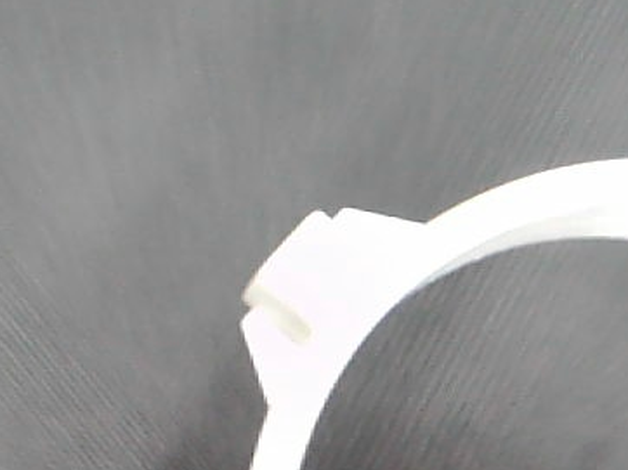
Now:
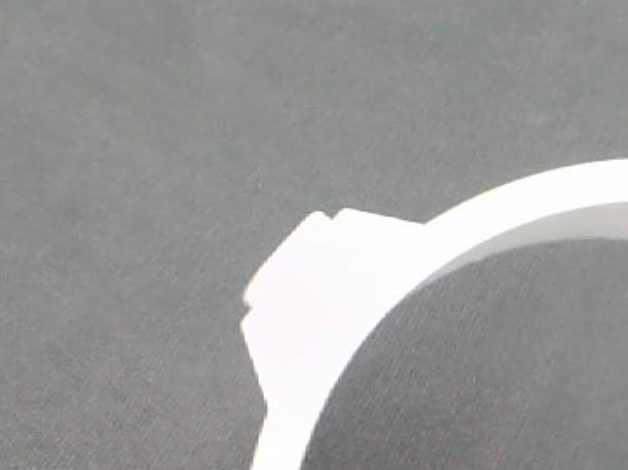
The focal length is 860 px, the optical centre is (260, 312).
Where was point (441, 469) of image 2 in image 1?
[465, 298]
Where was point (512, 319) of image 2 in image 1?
[609, 34]
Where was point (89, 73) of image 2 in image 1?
out of view
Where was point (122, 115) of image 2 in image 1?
out of view
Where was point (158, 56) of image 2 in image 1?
out of view
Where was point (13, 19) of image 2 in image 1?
out of view
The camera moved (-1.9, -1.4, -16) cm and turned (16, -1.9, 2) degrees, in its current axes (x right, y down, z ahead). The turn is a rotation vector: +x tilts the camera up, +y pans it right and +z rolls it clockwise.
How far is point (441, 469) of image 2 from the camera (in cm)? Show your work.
Match in image 1: (465, 298)
Lens distortion: small
With the camera's turn undone = (465, 298) rotated by (-16, 1.9, -2) degrees = (507, 536)
Parallax in y = 536 - 469 = 67 px
Pixels from centre = 536 - 312 = 224 px
Depth = (focal length * move down - pixels from centre * move ahead) / parallax = (860 * (-1.4) - 224 * (-16)) / 67 = (-1204 - (-3584)) / 67 = 2380 / 67 = 35.5 cm
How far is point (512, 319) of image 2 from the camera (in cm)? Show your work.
Match in image 1: (609, 34)
Lens distortion: small
With the camera's turn undone = (609, 34) rotated by (-16, 1.9, -2) degrees = (619, 269)
Parallax in x = 619 - 512 = 107 px
Pixels from centre = 619 - 260 = 359 px
Depth = (focal length * move right - pixels from centre * move ahead) / parallax = (860 * (-1.9) - 359 * (-16)) / 107 = (-1634 - (-5744)) / 107 = 4110 / 107 = 38.4 cm
